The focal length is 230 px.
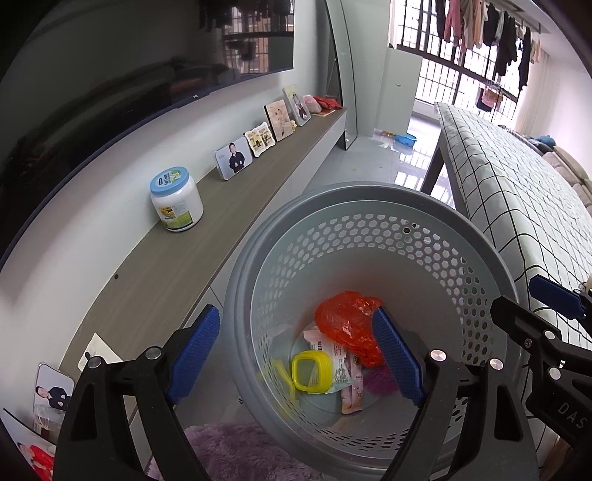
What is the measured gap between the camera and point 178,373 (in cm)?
6.2

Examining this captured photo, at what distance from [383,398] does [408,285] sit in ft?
0.624

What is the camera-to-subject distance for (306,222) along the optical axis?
0.697 feet

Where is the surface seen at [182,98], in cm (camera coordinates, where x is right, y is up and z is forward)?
(-30.7, 40.3, 45.8)

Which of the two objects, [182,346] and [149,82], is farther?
[149,82]

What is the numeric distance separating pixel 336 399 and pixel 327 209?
28.8 cm

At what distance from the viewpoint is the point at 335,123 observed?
1232mm

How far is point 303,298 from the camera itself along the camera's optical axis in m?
0.279

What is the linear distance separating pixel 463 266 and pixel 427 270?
0.176 feet

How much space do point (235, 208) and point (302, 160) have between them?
1.300 ft

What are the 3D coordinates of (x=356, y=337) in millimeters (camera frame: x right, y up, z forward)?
(75, -114, 264)

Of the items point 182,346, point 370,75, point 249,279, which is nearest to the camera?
point 182,346

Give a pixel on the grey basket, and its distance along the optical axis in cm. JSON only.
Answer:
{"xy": [369, 196], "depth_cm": 22.3}

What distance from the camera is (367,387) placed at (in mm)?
299

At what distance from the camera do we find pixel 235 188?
2.422 feet

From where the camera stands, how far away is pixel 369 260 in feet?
0.922

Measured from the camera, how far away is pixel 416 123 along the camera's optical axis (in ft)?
8.335

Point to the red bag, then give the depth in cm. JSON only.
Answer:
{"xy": [349, 326], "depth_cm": 26.8}

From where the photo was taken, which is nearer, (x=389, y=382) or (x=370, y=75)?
(x=389, y=382)
